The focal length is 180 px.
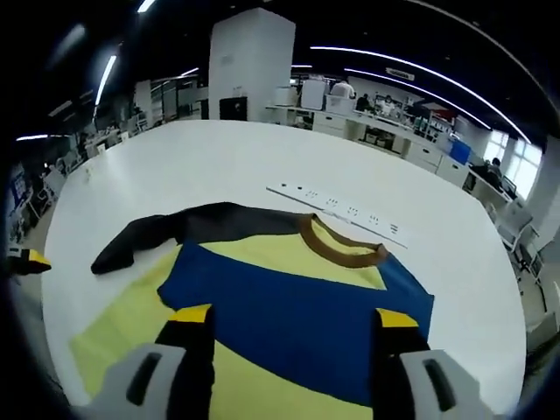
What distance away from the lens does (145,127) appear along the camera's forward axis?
3793 mm

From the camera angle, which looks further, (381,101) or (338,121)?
(381,101)

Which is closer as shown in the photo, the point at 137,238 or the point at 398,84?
the point at 137,238

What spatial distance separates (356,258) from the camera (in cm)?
23.4

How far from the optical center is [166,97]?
377.1 centimetres

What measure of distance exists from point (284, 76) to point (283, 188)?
10.431ft

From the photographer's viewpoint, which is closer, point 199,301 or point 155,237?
point 199,301

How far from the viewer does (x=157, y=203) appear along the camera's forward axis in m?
0.31

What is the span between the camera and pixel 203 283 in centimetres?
18.6

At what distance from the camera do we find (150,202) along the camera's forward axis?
30.7 centimetres

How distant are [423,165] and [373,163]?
159.0 centimetres

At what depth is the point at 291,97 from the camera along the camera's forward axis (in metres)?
2.01

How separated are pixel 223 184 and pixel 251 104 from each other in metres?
2.48

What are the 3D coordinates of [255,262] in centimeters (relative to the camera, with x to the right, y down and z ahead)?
(-4.2, 4.7, 22.0)

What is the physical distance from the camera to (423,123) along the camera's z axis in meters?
3.59

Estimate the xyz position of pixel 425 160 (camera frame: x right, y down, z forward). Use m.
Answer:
(1.474, -0.695, 1.510)

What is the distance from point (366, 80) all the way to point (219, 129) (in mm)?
5917

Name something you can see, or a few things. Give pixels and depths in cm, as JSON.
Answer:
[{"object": "blue sleeve", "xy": [297, 302], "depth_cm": 18.2}, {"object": "white power strip", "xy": [338, 210], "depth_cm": 32.6}, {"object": "brown collar", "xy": [343, 242], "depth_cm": 25.8}]
